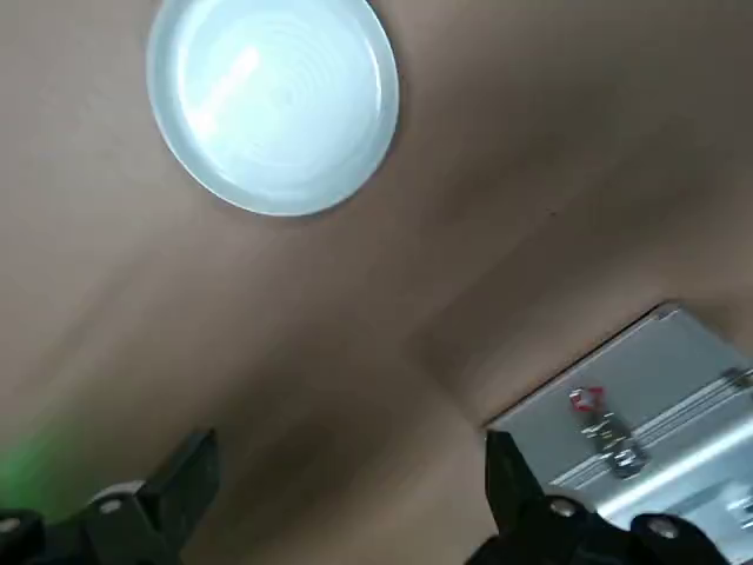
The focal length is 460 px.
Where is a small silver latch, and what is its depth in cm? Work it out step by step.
Position in the image: (618, 447)
Endpoints: (578, 388), (635, 475)
Span in the image = sqrt((635 - 578)^2 + (475 - 388)^2) = 104 px
Actual span ≈ 9.6 cm
Distance from the camera = focal length * actual span / span in the image = 460 * 9.6 / 104 = 42.5 cm
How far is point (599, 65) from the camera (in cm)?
35.8
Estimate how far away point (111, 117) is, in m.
0.358
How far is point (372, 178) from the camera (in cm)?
38.9
